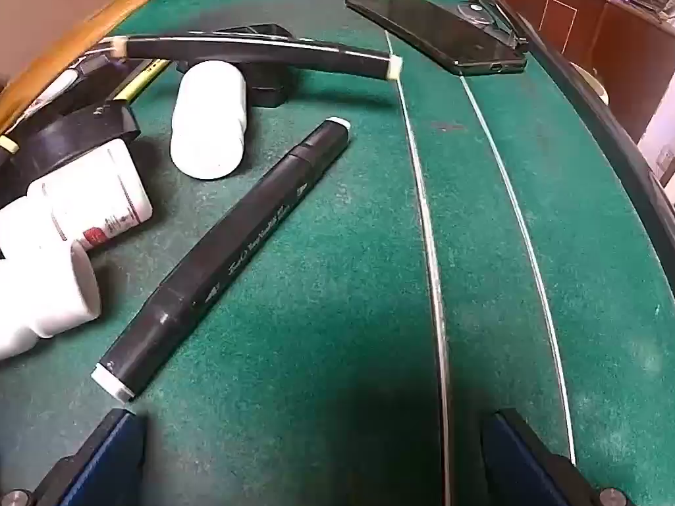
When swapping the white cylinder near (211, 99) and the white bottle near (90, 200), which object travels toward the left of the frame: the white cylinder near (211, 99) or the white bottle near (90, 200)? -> the white cylinder
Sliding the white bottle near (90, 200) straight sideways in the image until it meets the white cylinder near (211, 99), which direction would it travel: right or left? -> right
